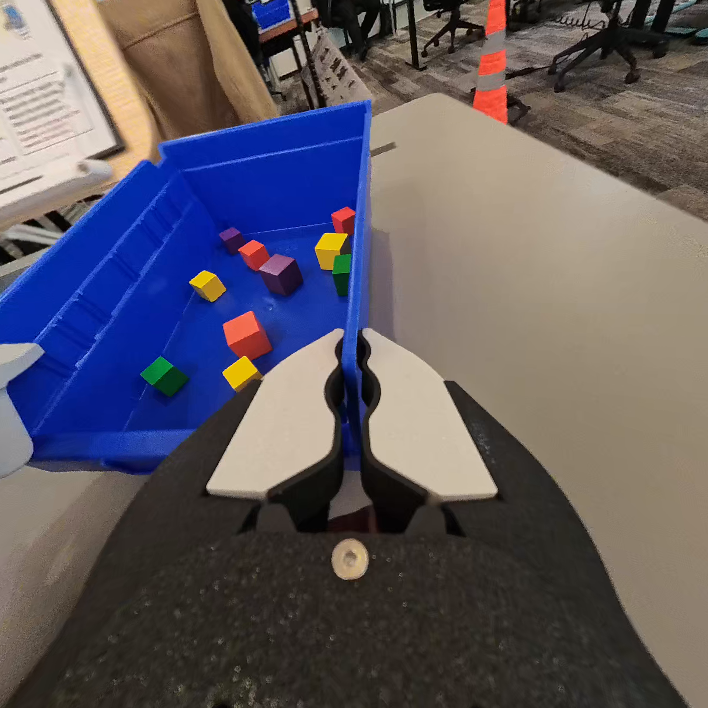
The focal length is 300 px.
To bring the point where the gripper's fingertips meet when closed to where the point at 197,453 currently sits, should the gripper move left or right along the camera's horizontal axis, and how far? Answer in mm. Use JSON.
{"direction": "left", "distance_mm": 37}

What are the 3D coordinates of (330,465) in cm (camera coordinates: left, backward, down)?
(0.6, -7.0, 2.6)

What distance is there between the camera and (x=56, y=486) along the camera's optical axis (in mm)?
237

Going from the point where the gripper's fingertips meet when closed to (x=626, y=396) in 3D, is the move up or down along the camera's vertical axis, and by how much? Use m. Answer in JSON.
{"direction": "down", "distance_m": 0.033}

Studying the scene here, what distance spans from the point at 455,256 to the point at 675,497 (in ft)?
0.704

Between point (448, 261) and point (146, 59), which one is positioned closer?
point (448, 261)

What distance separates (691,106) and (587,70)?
0.949 metres

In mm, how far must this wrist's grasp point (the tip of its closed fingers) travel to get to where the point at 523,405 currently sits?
116

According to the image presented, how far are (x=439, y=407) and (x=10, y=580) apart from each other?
31.2 cm

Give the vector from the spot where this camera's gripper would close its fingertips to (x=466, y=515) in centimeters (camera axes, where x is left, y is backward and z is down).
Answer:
(-2.3, 8.4, 4.2)

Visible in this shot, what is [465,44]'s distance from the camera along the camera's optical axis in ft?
11.032

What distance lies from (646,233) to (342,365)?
0.904ft

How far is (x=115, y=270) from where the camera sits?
0.233 m

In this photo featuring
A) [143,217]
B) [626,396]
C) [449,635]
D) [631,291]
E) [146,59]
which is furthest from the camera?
[146,59]

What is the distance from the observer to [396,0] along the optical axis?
454.7cm

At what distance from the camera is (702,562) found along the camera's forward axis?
4.80 inches

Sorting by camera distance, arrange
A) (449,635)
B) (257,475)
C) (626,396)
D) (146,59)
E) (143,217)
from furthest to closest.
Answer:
(146,59) > (143,217) > (626,396) > (257,475) > (449,635)

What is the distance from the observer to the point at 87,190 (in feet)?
1.074

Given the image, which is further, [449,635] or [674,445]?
[674,445]

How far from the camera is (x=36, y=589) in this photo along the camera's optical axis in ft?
0.627

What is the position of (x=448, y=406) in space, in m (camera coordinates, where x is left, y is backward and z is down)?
(-0.027, -0.085, 0.015)

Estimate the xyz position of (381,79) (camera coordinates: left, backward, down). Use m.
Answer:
(-0.325, -3.469, -3.210)

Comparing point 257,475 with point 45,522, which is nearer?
point 257,475

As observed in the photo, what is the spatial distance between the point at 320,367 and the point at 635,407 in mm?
177

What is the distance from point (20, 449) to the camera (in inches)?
6.12

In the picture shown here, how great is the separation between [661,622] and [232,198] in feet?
1.409

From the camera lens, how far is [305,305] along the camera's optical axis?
26.8cm
